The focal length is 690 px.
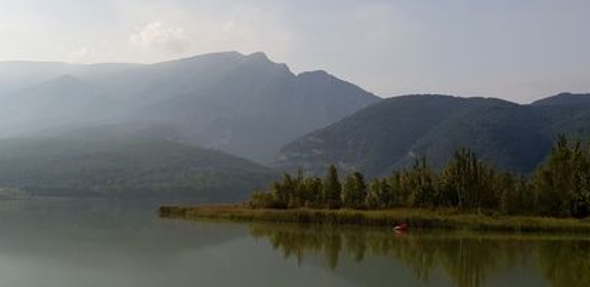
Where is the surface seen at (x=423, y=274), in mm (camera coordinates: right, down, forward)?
(7501, 7697, 40418)

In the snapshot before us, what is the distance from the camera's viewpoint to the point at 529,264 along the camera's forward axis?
46.0m

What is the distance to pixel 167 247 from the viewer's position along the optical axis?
55474 millimetres

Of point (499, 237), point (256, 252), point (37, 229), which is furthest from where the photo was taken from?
point (37, 229)

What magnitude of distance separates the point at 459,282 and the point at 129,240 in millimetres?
35221

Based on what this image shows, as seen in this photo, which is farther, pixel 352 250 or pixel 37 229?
pixel 37 229

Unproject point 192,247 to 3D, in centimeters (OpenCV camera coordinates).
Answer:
(-853, 865, 5632)

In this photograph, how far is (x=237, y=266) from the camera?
43069 mm

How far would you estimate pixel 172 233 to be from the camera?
70330mm

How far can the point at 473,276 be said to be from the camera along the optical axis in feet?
132

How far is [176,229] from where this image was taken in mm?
76550

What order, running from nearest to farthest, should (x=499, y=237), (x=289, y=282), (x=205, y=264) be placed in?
1. (x=289, y=282)
2. (x=205, y=264)
3. (x=499, y=237)

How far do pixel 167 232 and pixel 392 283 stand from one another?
131 feet

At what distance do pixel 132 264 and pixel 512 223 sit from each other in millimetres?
46294

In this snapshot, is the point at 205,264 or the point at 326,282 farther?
the point at 205,264

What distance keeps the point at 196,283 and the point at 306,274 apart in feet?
23.7

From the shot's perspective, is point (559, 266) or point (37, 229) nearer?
point (559, 266)

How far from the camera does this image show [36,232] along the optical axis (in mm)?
73040

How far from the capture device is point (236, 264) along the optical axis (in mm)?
43935

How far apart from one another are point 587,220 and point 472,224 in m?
12.2

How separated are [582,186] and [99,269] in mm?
58532

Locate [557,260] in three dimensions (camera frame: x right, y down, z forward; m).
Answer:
(18.11, 8.10, 48.18)

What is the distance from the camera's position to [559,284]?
37.3 m
